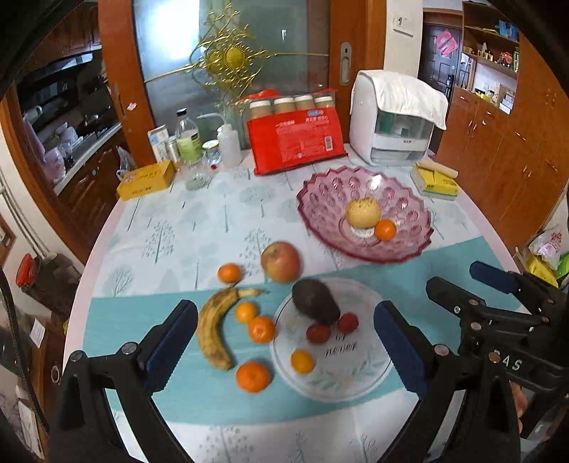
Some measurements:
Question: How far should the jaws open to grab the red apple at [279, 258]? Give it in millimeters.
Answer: 61

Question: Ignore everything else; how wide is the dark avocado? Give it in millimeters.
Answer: 52

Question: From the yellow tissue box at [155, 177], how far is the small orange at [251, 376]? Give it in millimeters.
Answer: 576

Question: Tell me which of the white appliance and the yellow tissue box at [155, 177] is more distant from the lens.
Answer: yellow tissue box

